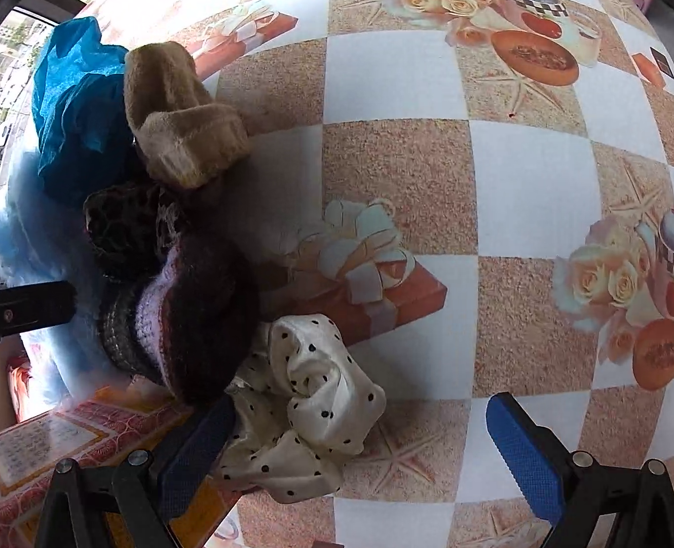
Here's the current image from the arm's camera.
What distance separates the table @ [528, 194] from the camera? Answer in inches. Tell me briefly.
Somewhere near 4.4 inches.
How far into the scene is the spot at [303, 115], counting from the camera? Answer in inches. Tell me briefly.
5.2 inches, roughly.
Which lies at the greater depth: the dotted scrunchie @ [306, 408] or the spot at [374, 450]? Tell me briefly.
The spot at [374, 450] is deeper.
